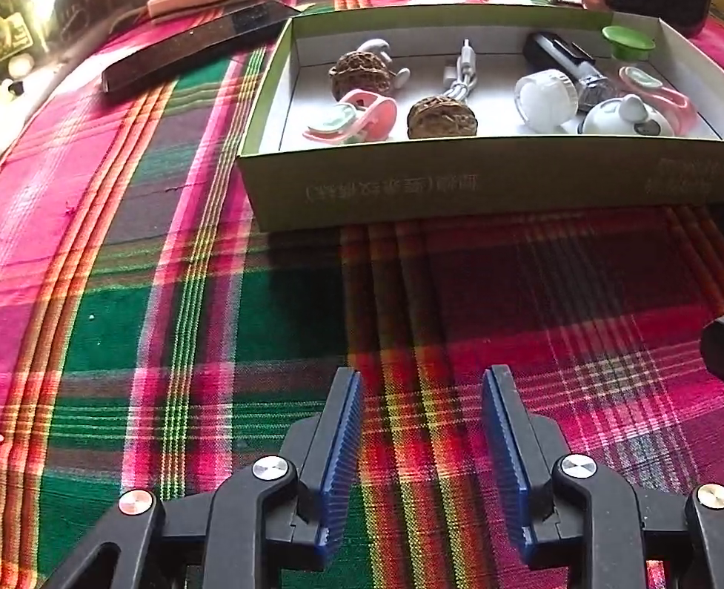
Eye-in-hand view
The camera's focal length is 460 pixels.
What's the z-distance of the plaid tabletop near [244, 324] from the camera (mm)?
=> The depth is 151 mm.
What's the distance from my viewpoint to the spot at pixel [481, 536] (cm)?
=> Maybe 10.3 cm.
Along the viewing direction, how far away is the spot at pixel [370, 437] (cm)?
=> It's about 12.4 cm away.
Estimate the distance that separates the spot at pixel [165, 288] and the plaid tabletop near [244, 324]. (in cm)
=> 4.0 cm or so.
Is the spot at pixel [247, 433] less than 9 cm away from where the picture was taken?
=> No.
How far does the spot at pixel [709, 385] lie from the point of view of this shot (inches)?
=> 4.5 in from the camera.
